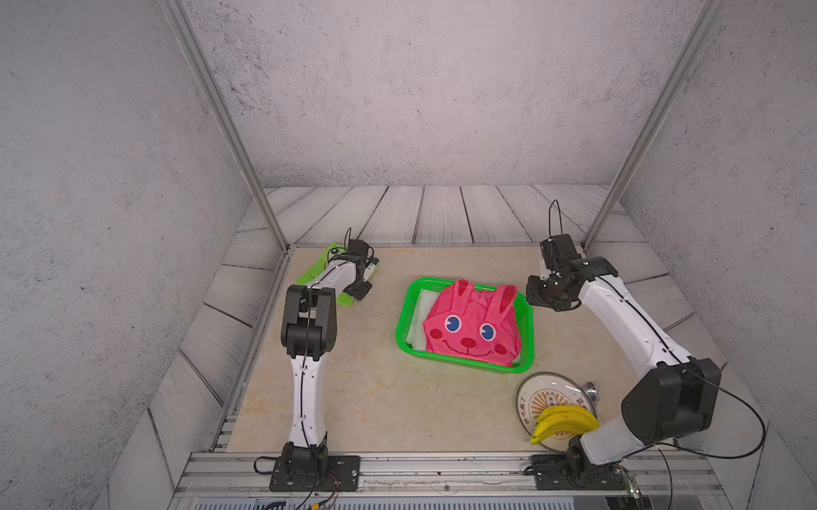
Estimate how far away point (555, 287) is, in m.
0.675
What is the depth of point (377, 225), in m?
1.205
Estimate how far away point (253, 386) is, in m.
0.896
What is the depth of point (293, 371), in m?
0.629
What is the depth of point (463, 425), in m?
0.822
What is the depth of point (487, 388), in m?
0.878
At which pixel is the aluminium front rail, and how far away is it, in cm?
(382, 475), 75.8 cm
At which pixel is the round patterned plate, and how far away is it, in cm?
(540, 391), 86.3 cm
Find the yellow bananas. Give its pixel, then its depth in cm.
(556, 420), 75.0 cm
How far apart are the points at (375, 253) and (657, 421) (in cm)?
96.3
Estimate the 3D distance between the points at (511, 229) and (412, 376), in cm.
66.6
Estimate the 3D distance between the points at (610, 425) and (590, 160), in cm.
78.6
